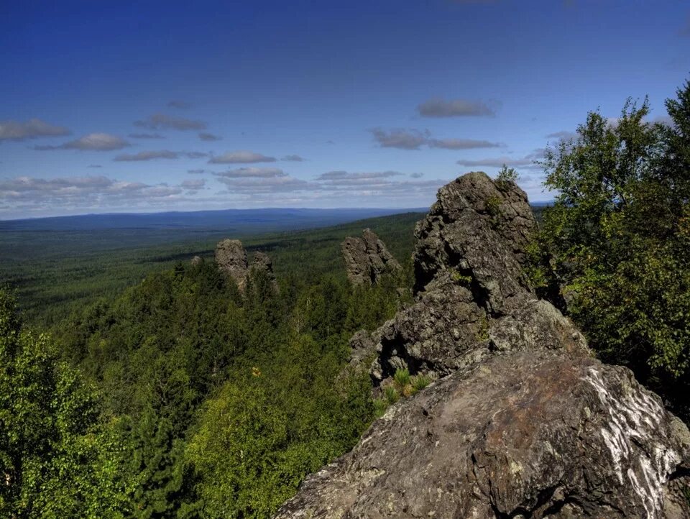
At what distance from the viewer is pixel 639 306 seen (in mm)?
18766

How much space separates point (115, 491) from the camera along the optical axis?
2102 cm

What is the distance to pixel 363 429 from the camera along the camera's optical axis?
2658 centimetres

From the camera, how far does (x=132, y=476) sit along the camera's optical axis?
24.2m

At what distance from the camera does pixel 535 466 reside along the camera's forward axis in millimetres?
8758

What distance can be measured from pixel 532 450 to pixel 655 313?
42.4ft

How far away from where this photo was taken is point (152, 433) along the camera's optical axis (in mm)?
29297

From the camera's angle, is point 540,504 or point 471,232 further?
point 471,232

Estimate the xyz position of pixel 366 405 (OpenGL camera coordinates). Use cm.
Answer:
(162, -1078, -2864)

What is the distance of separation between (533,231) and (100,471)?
3300 cm

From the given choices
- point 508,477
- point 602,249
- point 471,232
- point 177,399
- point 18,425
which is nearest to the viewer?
point 508,477

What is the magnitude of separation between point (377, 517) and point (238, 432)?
28931mm

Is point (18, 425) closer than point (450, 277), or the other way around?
point (18, 425)

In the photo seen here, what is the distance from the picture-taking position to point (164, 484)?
27.4m

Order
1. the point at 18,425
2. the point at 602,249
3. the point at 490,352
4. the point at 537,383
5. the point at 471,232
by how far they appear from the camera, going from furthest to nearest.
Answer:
the point at 471,232 > the point at 602,249 > the point at 18,425 > the point at 490,352 > the point at 537,383

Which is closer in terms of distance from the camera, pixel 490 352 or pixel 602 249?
pixel 490 352

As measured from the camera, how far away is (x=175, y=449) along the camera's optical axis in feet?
101

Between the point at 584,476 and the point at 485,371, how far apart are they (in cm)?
366

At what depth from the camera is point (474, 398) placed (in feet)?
37.0

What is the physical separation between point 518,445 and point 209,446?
34.0 meters

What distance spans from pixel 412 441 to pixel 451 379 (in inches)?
113

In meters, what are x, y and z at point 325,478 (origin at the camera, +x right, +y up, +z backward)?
(-0.57, -6.55, -11.58)

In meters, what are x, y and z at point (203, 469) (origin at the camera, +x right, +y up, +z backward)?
(-13.03, -19.40, -35.69)
